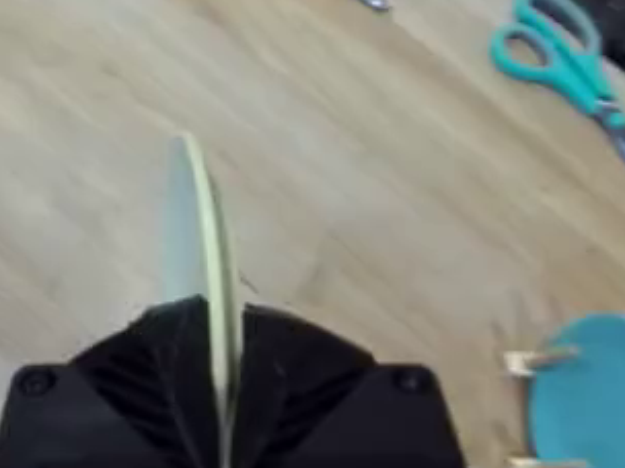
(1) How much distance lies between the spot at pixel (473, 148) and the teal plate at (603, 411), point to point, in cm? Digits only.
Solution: 20
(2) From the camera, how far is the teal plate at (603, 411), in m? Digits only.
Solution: 0.45
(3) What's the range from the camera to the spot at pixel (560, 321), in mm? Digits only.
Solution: 535
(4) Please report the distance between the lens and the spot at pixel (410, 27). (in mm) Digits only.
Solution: 583
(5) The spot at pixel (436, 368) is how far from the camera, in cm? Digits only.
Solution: 50
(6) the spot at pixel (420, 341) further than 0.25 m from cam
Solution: Yes.
